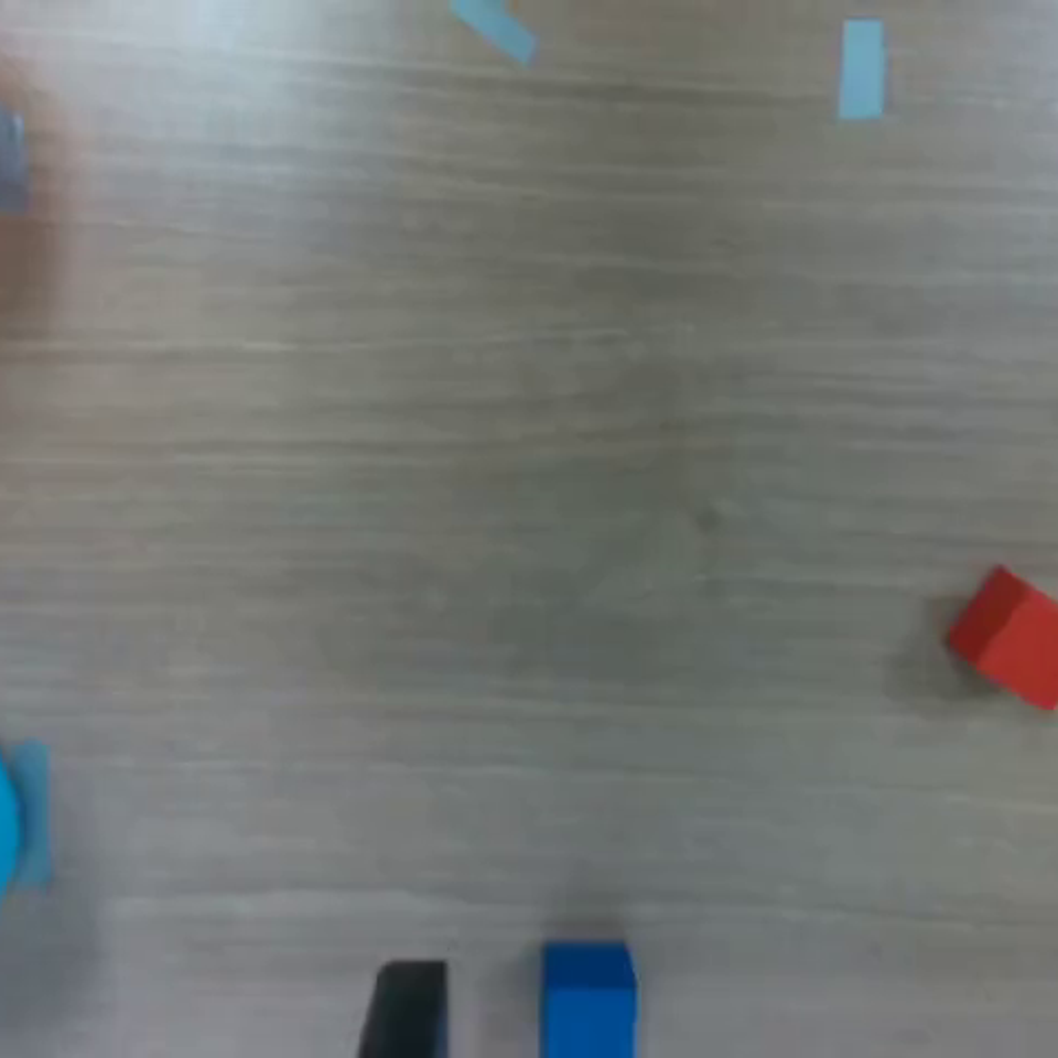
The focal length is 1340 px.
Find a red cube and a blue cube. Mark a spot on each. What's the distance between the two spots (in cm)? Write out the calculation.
Red cube: at (1017, 633), depth ≈ 34.9 cm
Blue cube: at (589, 975), depth ≈ 37.7 cm
Difference across the image ≈ 14.6 cm
Depth difference = 37.7 - 34.9 = 2.8 cm
Distance = sqrt(difference across the image^2 + depth difference^2) = sqrt(14.6^2 + 2.8^2) = 14.9 cm
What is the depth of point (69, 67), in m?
0.335
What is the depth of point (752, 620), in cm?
37.3
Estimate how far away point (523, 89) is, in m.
0.340
